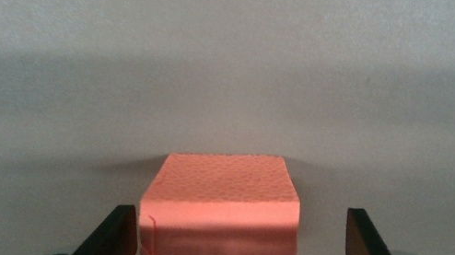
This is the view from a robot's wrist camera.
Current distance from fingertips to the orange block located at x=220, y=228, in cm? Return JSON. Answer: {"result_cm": 3.8}
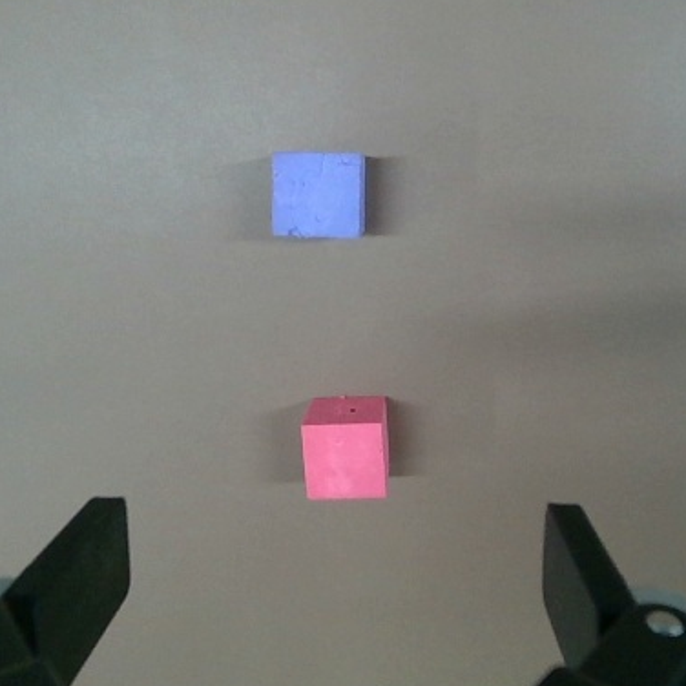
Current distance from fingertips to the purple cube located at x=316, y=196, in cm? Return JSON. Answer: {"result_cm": 34.9}
